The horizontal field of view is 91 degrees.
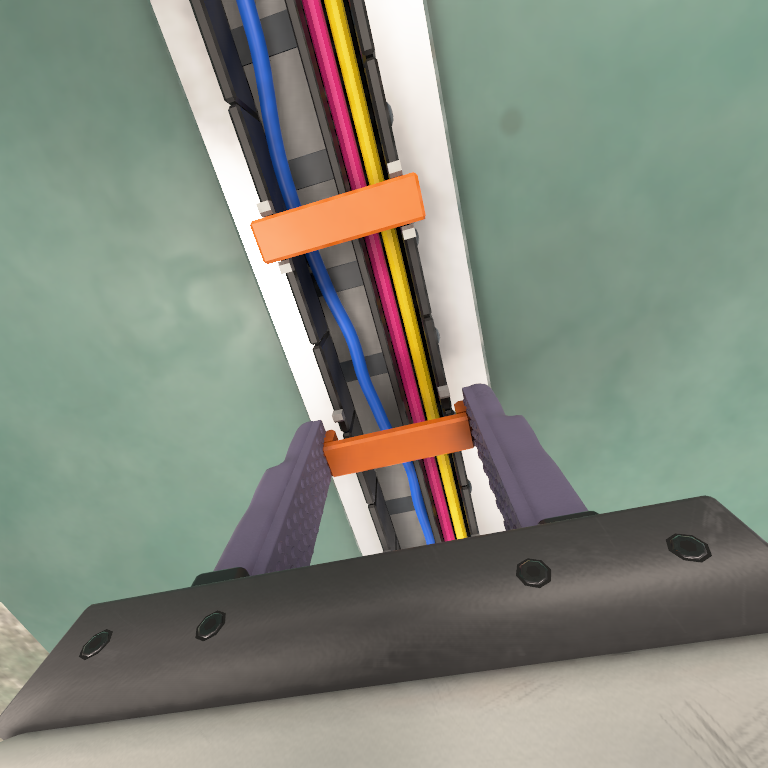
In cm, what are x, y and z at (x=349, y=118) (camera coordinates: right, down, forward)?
(-1.2, -8.9, 12.4)

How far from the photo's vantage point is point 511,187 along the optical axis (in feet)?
0.491

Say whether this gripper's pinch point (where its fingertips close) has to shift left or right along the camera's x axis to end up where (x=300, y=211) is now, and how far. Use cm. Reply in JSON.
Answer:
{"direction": "left", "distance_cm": 3.2}

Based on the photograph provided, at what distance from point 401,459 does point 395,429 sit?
12 mm

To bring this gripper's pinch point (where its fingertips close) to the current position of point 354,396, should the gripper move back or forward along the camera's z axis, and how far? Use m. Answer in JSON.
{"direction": "forward", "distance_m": 0.022}

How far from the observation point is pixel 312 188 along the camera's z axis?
14.1cm

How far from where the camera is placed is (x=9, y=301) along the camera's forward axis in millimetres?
172

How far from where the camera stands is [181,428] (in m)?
0.196

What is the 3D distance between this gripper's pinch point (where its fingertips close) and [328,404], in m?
0.043

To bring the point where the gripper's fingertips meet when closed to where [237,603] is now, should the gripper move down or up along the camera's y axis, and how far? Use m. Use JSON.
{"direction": "down", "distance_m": 0.020}

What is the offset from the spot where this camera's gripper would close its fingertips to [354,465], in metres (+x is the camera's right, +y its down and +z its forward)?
(-0.016, 0.015, -0.009)

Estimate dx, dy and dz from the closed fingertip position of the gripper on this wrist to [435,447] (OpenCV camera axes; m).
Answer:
(0.014, 0.007, -0.012)

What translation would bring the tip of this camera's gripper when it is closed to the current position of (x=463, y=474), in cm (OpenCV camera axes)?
(3.0, 2.4, 1.4)

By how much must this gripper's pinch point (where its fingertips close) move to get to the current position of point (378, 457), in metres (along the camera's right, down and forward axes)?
(-0.007, 0.011, -0.010)

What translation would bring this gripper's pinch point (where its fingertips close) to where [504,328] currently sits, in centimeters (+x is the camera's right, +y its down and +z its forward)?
(5.1, -4.2, 2.0)

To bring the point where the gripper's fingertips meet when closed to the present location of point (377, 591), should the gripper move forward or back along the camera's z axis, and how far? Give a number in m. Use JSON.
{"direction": "back", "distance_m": 0.095}

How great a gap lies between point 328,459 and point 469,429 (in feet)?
0.178

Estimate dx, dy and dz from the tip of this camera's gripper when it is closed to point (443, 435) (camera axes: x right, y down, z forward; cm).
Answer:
(1.7, 0.3, -1.5)

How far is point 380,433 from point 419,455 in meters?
0.017

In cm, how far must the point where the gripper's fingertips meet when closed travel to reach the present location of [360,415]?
3.1
